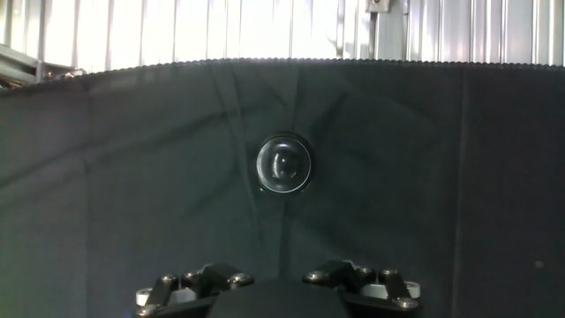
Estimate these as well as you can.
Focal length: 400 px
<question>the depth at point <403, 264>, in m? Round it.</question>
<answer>The depth is 0.49 meters.</answer>
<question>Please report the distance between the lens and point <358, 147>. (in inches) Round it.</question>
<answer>Its depth is about 19 inches.</answer>
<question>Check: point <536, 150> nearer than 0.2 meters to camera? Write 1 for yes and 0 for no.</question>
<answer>0</answer>
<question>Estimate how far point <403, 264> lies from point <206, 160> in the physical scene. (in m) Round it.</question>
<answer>Approximately 0.27 meters.</answer>
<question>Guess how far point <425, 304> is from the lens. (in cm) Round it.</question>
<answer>Approximately 49 centimeters.</answer>
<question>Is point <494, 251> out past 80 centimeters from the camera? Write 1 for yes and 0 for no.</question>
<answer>0</answer>
